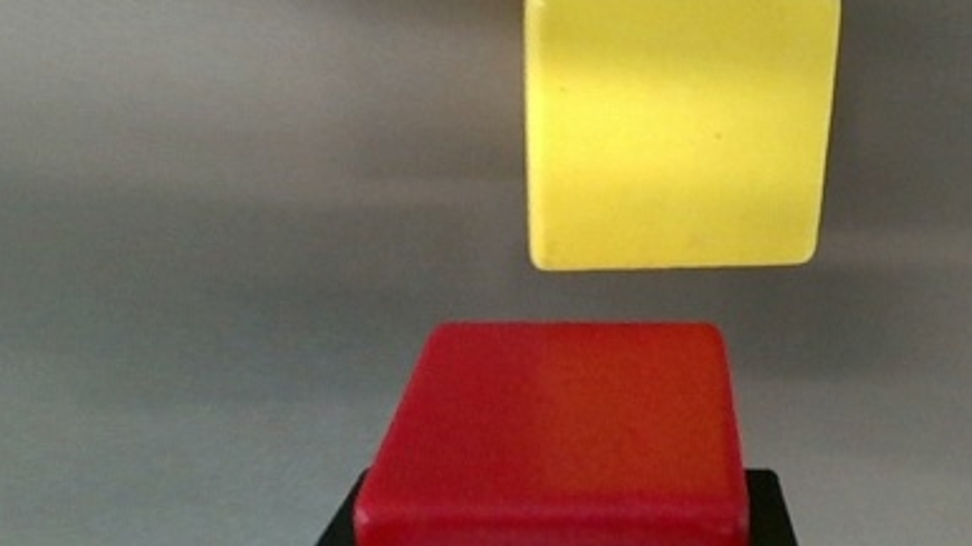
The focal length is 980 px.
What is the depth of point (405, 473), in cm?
12.7
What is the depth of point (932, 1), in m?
0.202
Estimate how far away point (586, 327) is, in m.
0.165
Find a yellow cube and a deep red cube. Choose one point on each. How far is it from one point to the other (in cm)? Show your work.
Yellow cube: at (680, 94), depth ≈ 15.0 cm
Deep red cube: at (546, 509), depth ≈ 12.3 cm
Gap in the image plane ≈ 5.7 cm
Depth gap = 15.0 - 12.3 = 2.7 cm
Total distance = √(gap in the image plane² + depth gap²) = √(5.7² + 2.7²) = 6.3 cm
